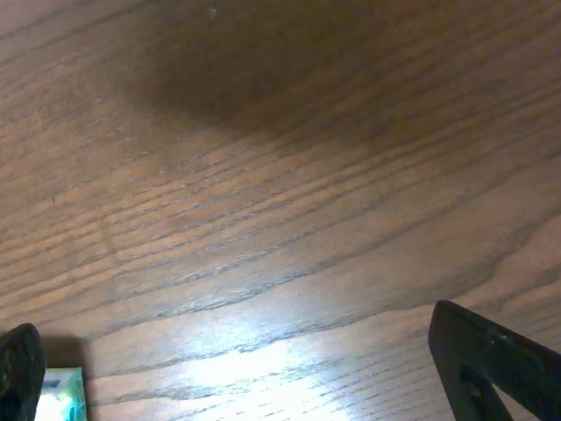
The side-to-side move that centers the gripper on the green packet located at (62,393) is 7.7 centimetres to the left.
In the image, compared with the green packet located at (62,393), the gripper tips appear higher.
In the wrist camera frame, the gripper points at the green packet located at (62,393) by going down.
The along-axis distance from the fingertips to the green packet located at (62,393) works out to 5.4 centimetres.
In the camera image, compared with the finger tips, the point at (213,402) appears lower.
